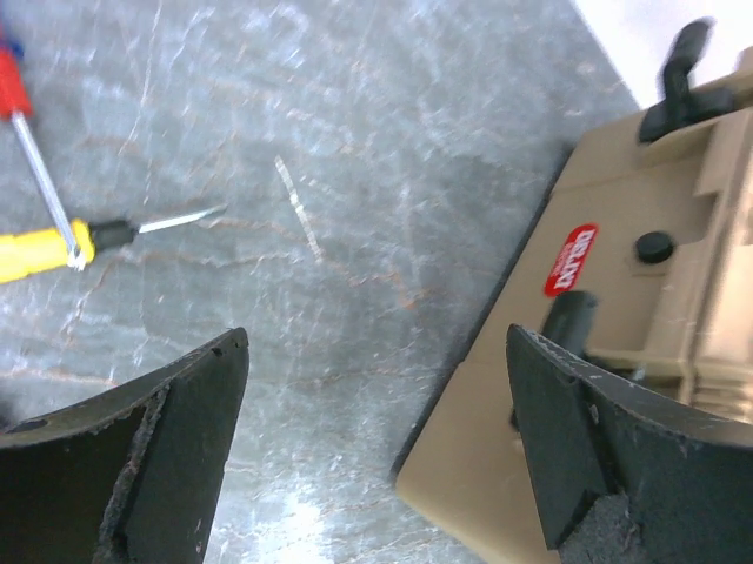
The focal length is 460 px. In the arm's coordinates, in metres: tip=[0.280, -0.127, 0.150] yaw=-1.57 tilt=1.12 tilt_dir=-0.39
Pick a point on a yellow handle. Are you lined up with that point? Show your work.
Yellow handle: at (38, 252)
Where the gripper would land if lowered straight down: (227, 341)
Offset right in the picture ≈ -0.089 m
Offset up in the picture ≈ 0.039 m
Picture right, in the arm's axes = (cos(yaw), sin(yaw)) = (cos(-1.57), sin(-1.57)) = (0.001, -1.000)
Picture up, in the arm's axes = (-sin(yaw), cos(yaw)) = (1.000, 0.001)
Move = offset right * picture right + offset up * picture up = -0.089 * (0.001, -1.000) + 0.039 * (1.000, 0.001) = (0.039, 0.089) m
Goal = tip + move = (0.280, -0.127) + (0.039, 0.089) = (0.319, -0.038) m
Distance to move = sqrt(0.039^2 + 0.089^2) = 0.097 m
Lined up (within 0.02 m)? 0.097 >= 0.02, so no
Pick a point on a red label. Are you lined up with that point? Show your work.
Red label: at (568, 264)
Where the gripper would land if lowered straight down: (227, 341)
Offset right in the picture ≈ 0.231 m
Offset up in the picture ≈ 0.056 m
Picture right, in the arm's axes = (cos(yaw), sin(yaw)) = (cos(-1.57), sin(-1.57)) = (0.001, -1.000)
Picture up, in the arm's axes = (-sin(yaw), cos(yaw)) = (1.000, 0.001)
Move = offset right * picture right + offset up * picture up = 0.231 * (0.001, -1.000) + 0.056 * (1.000, 0.001) = (0.056, -0.231) m
Goal = tip + move = (0.280, -0.127) + (0.056, -0.231) = (0.336, -0.358) m
Distance to move = sqrt(0.056^2 + (-0.231)^2) = 0.238 m
Lined up (within 0.02 m)? 0.238 >= 0.02, so no
